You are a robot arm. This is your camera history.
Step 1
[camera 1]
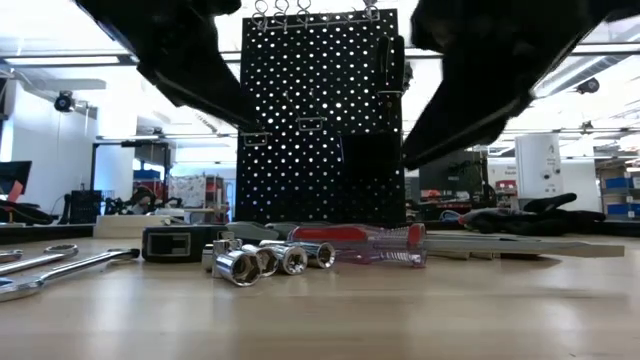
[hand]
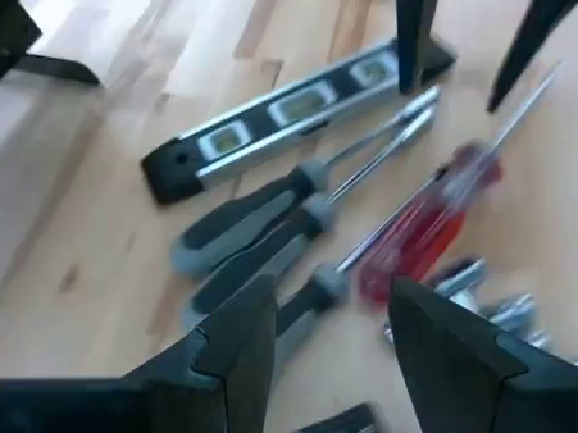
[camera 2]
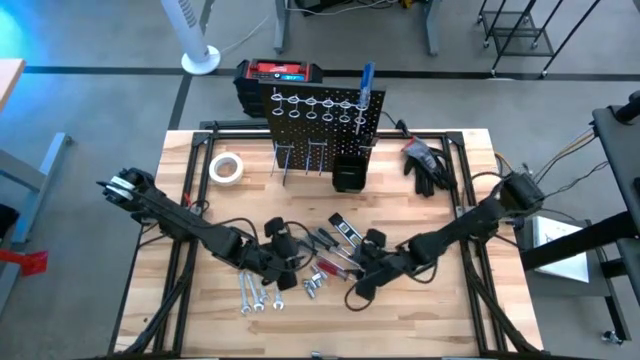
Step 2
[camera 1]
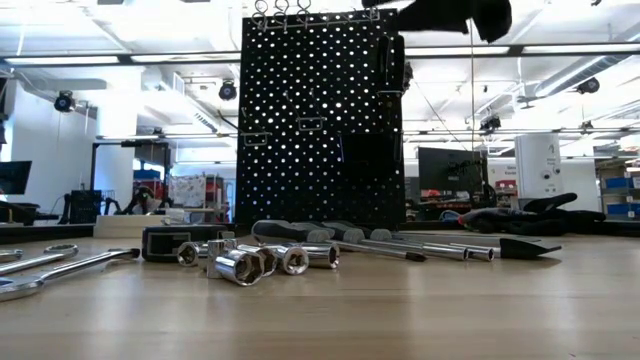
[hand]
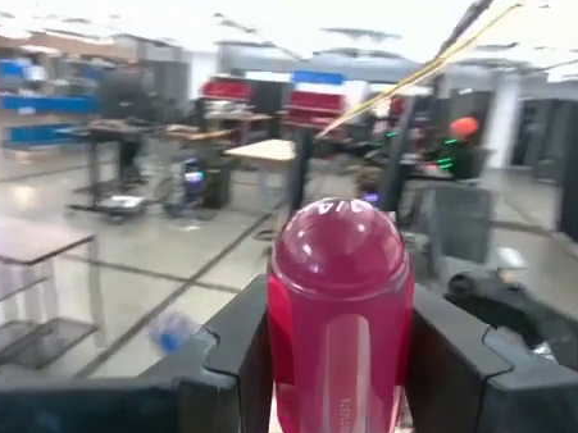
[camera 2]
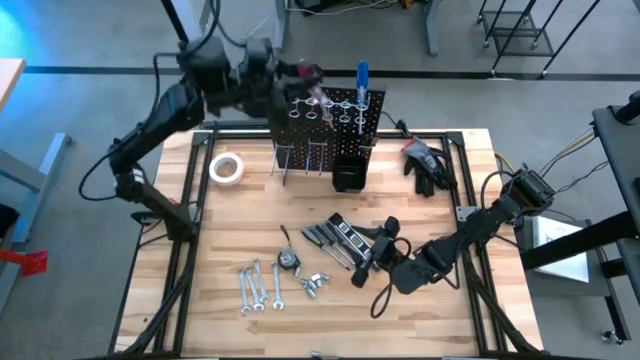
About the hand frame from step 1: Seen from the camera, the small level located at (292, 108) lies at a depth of 11.1 inches.
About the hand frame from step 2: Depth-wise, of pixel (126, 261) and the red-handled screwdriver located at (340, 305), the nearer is the red-handled screwdriver located at (340, 305).
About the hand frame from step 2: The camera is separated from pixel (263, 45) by 219.4 inches.
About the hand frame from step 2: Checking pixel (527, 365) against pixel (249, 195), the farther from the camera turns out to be pixel (249, 195).
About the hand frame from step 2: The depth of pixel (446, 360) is 2.8 inches.
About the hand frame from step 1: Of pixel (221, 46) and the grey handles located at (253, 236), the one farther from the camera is pixel (221, 46).
